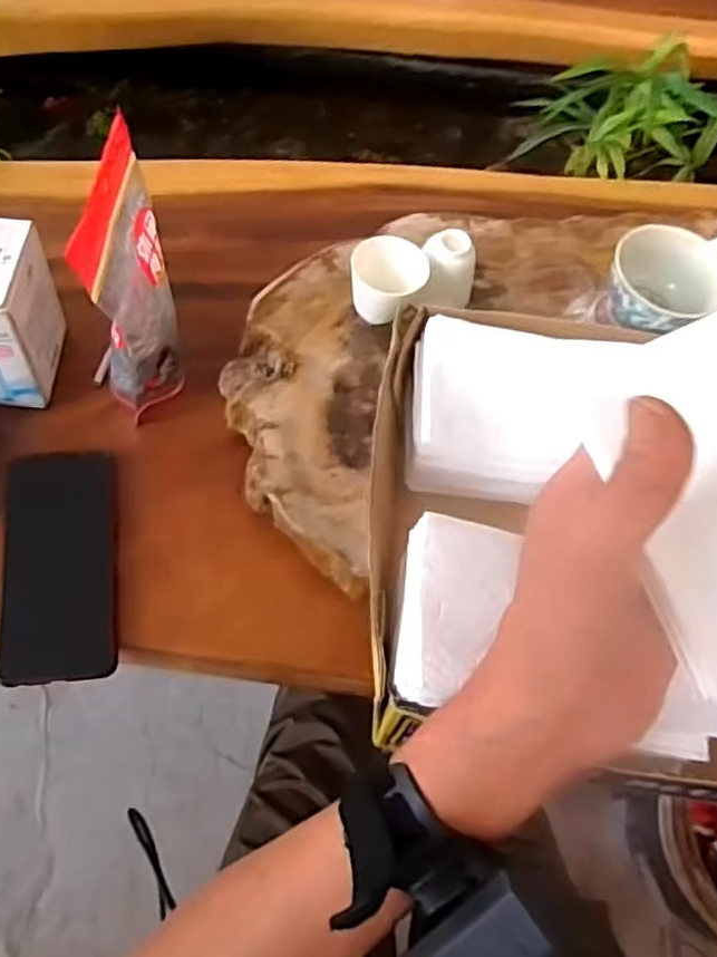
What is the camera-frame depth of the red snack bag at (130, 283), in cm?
49.5
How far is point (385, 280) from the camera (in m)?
0.510
